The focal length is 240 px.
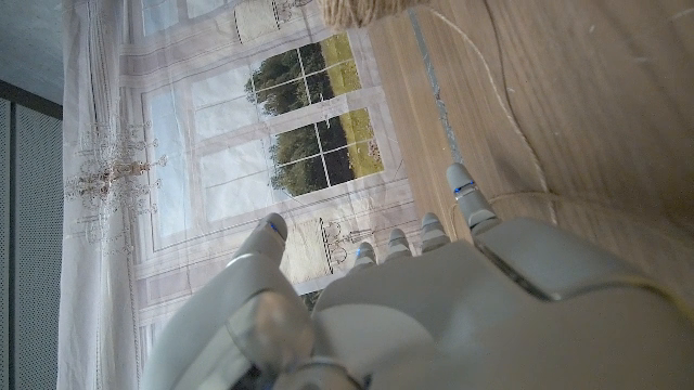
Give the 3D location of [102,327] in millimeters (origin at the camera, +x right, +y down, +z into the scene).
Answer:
(-517, 251, 521)

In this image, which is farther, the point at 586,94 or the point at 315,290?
the point at 315,290

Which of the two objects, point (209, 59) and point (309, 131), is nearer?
point (309, 131)

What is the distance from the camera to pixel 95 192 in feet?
1.98

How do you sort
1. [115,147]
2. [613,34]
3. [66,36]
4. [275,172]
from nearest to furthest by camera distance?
[613,34] < [275,172] < [115,147] < [66,36]

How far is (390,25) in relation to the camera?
1.264ft

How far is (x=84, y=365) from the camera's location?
0.52 m

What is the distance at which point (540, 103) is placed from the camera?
0.14 m

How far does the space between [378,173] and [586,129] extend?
416 mm

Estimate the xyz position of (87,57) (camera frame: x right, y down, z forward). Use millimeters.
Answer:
(-711, -369, 675)

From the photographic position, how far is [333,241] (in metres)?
0.51

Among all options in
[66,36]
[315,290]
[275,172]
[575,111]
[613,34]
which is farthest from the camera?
[66,36]

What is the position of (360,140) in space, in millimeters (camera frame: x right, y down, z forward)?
(42, -127, 545)

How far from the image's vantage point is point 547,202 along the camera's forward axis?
0.487 feet

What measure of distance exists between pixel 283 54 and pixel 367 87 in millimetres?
228

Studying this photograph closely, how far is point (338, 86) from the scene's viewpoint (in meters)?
0.57

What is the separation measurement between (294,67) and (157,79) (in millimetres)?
375

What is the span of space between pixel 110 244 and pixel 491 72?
0.76 metres

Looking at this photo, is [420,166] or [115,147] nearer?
[420,166]

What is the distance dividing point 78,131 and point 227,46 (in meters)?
0.44

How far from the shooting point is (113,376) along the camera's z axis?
1.639 feet

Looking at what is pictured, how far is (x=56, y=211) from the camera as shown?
40.32 inches

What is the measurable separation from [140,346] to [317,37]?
2.498 ft
